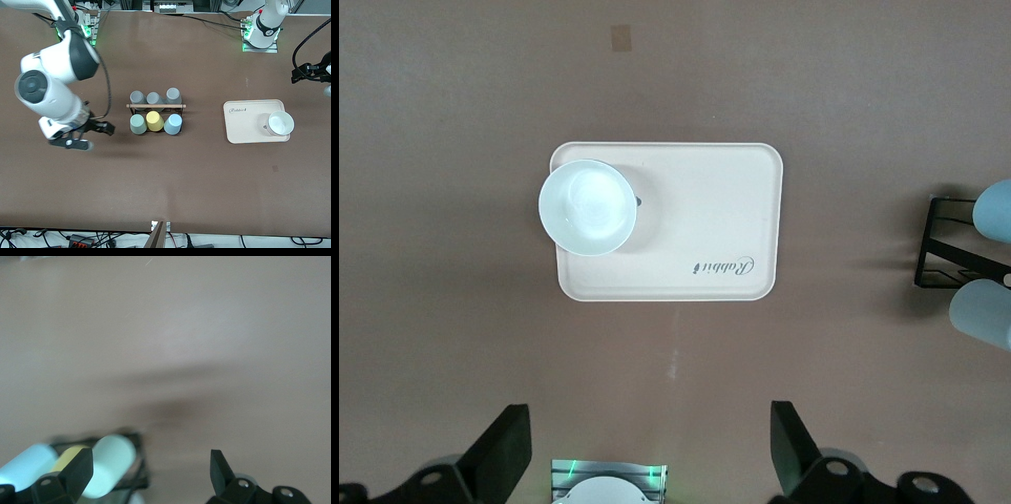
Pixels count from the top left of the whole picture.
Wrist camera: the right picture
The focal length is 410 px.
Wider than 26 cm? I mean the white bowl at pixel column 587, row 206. No.
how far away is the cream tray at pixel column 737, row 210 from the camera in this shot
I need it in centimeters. 56.0 cm.
